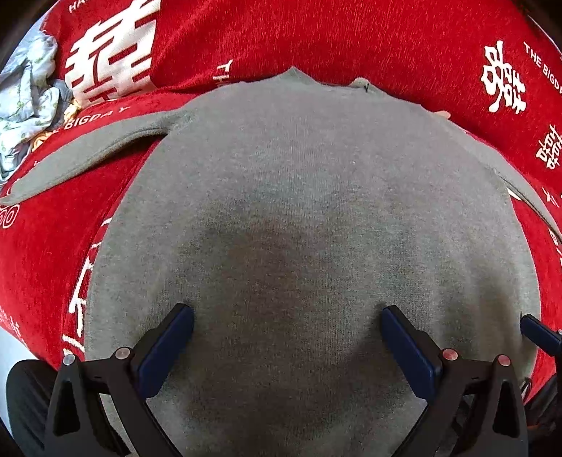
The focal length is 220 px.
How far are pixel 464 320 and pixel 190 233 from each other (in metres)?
0.18

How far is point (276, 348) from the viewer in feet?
0.29

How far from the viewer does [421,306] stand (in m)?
0.10

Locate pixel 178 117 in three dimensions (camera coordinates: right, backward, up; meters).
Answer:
(-0.122, -0.221, 0.134)

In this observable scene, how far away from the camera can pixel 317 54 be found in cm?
28.2

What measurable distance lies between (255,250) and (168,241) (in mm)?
55

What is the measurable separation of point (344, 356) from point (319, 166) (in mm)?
125

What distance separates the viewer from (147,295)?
102mm

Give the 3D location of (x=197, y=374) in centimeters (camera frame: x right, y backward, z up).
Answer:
(-3.9, -8.1, -6.7)

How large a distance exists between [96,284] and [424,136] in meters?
0.34

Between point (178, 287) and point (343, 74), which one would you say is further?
point (343, 74)

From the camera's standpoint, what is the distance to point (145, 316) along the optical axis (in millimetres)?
96

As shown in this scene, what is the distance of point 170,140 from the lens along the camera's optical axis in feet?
0.61

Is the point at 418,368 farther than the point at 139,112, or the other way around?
the point at 139,112

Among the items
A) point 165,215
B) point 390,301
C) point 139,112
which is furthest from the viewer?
point 139,112

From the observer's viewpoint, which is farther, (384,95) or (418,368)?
(384,95)

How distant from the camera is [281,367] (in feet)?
0.28

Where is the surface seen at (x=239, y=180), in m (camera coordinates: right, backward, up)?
(-0.029, -0.149, 0.033)

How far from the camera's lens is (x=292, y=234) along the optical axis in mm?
122

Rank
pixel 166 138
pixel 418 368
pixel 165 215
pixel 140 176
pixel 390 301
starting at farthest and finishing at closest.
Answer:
pixel 166 138, pixel 140 176, pixel 165 215, pixel 390 301, pixel 418 368

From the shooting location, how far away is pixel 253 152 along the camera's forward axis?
0.17 m

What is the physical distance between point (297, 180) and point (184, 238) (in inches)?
3.23

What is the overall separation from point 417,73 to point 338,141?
0.29 m
